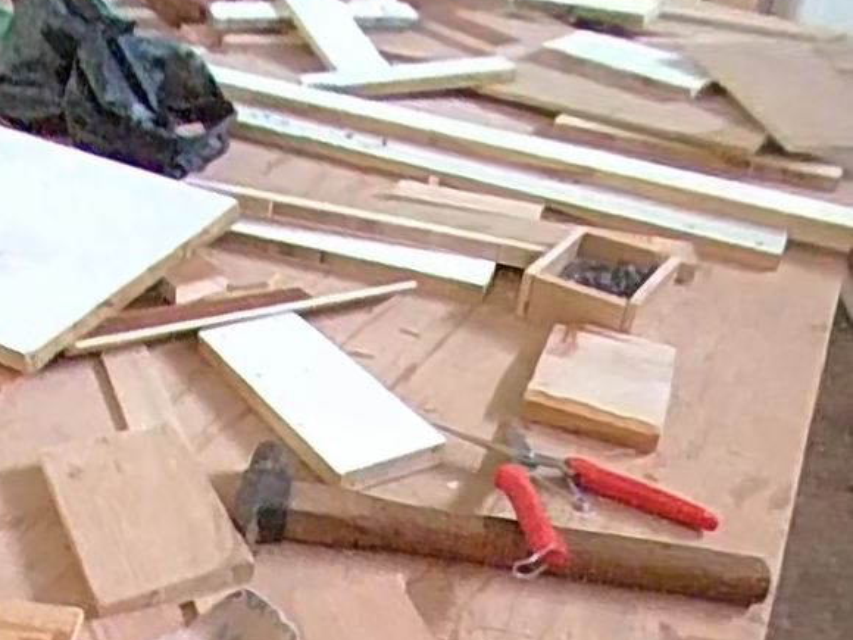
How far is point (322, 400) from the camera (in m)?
0.691
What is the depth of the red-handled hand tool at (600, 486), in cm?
61.8
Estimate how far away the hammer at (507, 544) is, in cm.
59.1
